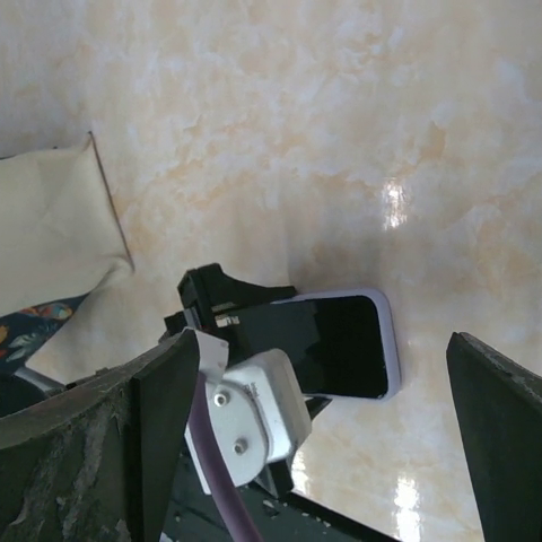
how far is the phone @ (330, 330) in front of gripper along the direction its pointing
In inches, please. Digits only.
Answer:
4.3
